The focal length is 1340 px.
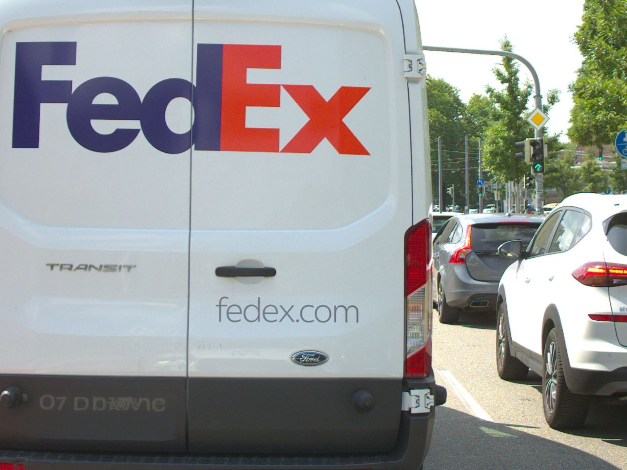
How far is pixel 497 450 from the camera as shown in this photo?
338 inches

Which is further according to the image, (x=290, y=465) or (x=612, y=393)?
(x=612, y=393)

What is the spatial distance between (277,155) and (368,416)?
3.52 feet

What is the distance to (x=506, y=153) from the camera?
41050 millimetres

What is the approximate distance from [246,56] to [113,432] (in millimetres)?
1569

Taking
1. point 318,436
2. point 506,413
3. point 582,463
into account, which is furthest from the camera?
point 506,413

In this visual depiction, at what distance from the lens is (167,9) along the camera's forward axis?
17.3ft

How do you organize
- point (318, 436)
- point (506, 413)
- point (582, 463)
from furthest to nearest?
1. point (506, 413)
2. point (582, 463)
3. point (318, 436)

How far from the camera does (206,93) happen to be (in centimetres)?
526

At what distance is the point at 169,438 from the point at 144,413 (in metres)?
0.19

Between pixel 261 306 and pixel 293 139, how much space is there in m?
0.66

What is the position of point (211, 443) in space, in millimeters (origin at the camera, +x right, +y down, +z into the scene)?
(-396, 802, 5180)

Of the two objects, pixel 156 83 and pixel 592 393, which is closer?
pixel 156 83

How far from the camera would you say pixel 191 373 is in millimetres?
5200

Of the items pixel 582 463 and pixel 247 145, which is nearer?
pixel 247 145

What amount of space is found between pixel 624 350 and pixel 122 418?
14.2ft

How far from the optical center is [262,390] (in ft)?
17.1

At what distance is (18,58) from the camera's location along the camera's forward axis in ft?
17.5

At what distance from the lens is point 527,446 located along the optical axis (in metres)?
8.84

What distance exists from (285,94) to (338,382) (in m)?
1.14

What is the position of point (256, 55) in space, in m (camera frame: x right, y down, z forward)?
(-0.22, -0.70, 5.27)

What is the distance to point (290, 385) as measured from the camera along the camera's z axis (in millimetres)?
5180

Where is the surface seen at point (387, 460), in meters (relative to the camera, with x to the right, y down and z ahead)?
(0.29, 0.88, 5.26)
